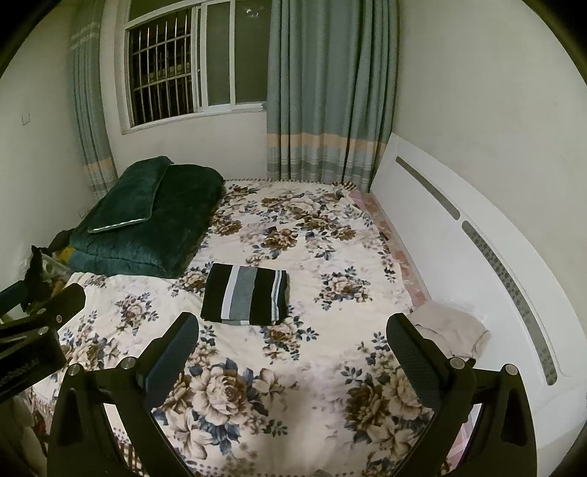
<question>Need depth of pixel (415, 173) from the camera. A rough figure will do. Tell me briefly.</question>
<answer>Roughly 3 ft.</answer>
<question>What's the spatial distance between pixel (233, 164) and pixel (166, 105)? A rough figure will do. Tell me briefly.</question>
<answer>Close to 3 ft.</answer>
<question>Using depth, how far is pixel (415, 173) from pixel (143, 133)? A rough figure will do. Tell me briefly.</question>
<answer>About 7 ft.</answer>
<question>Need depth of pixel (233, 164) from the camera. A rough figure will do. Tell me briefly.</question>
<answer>5 ft.</answer>
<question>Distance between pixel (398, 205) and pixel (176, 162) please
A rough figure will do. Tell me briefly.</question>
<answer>6 ft</answer>
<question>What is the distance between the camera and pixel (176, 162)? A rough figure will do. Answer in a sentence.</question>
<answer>The depth is 5 ft.</answer>
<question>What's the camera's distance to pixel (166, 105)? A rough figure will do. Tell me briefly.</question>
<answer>About 5 ft.</answer>
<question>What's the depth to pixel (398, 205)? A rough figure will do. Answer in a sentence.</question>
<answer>The camera is 4 ft from pixel (398, 205).</answer>
